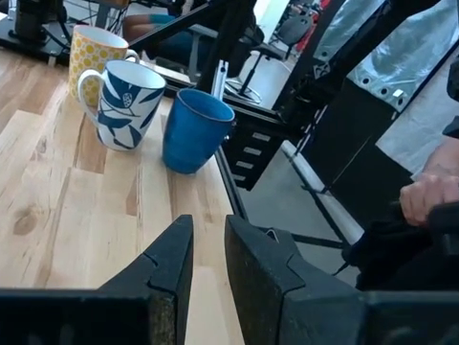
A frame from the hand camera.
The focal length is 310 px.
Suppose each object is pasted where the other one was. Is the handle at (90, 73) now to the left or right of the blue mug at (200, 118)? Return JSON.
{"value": "right"}

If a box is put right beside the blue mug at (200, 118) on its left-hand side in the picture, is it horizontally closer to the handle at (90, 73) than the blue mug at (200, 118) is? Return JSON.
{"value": "yes"}

